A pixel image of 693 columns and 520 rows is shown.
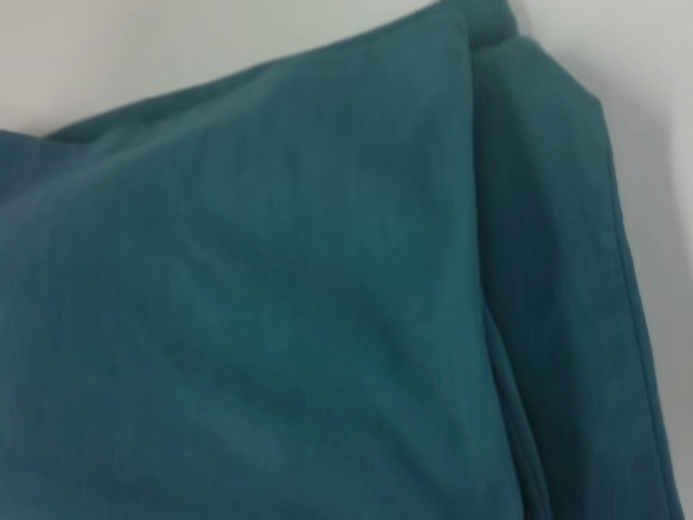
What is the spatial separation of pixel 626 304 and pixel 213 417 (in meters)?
0.143

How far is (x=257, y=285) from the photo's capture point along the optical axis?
200 mm

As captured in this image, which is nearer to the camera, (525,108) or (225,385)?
(225,385)

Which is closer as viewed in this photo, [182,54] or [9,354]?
[9,354]

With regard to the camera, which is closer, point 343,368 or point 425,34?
point 343,368

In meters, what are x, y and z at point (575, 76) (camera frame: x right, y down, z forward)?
(0.086, -0.072, 0.256)

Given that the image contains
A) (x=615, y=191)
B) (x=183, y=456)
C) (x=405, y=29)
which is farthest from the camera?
(x=405, y=29)

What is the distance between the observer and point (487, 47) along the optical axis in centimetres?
26.8

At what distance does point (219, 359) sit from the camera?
195mm

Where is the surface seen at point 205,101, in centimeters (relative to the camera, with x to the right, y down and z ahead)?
(-6.6, -7.1, 29.2)

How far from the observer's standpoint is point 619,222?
9.13 inches

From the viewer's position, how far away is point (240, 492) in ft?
0.620

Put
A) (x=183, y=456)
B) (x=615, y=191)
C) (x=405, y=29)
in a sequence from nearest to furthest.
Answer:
(x=183, y=456) < (x=615, y=191) < (x=405, y=29)

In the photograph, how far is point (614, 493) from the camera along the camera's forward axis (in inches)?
8.40

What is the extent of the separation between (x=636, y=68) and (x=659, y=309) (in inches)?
3.63

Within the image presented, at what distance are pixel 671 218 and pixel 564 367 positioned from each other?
65mm

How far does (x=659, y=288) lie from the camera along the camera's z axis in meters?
0.229

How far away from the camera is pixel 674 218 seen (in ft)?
0.765

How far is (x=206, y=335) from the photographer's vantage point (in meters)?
0.196

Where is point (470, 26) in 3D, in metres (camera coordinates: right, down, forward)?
(0.048, -0.097, 0.272)

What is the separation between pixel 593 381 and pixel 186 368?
0.134 m

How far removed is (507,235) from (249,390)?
4.44 inches

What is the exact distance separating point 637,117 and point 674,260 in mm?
56
